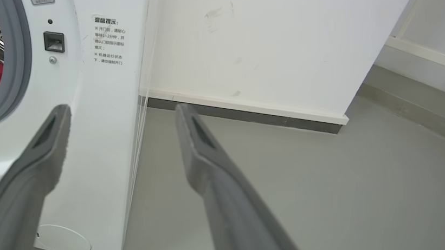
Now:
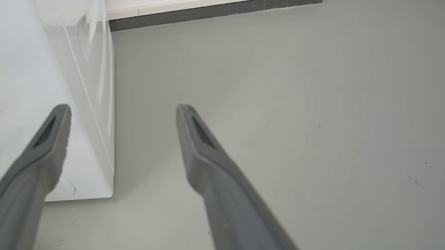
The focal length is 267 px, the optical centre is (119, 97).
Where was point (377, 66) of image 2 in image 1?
[379, 208]
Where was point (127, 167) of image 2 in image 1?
[136, 240]
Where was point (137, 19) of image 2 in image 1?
[170, 103]
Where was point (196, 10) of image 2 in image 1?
[224, 110]
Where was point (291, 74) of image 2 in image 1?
[300, 194]
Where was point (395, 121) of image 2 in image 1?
out of view
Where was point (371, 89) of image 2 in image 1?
[370, 228]
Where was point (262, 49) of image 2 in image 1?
[276, 162]
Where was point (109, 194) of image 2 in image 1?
out of view
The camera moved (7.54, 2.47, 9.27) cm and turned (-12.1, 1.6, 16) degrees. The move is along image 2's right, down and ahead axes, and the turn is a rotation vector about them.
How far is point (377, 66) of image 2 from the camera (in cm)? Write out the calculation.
Same point in image 1: (379, 208)
Lens distortion: too large to triangulate
Depth by eye: about 63.1 cm
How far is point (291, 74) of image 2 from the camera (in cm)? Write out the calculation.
Same point in image 1: (300, 194)
Lens distortion: too large to triangulate
Depth by eye: about 66.0 cm
